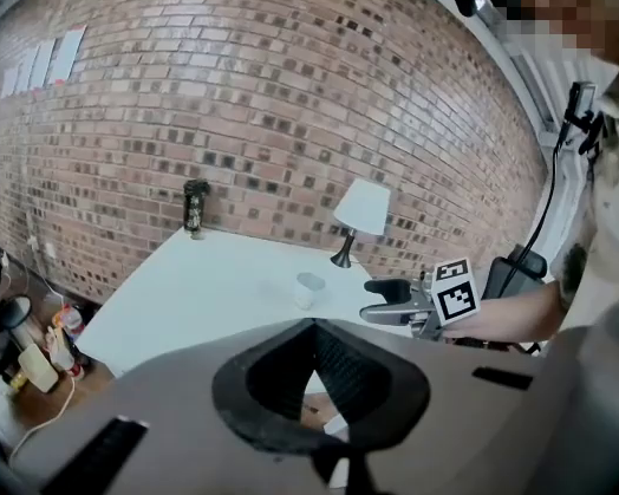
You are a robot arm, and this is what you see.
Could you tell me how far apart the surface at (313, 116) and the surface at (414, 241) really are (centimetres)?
roughly 87.1 centimeters

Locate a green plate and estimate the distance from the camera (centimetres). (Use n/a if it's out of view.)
n/a

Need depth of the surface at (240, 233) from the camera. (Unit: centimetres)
roughly 74.5 centimeters

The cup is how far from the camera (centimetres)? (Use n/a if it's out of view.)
roughly 42.1 centimeters

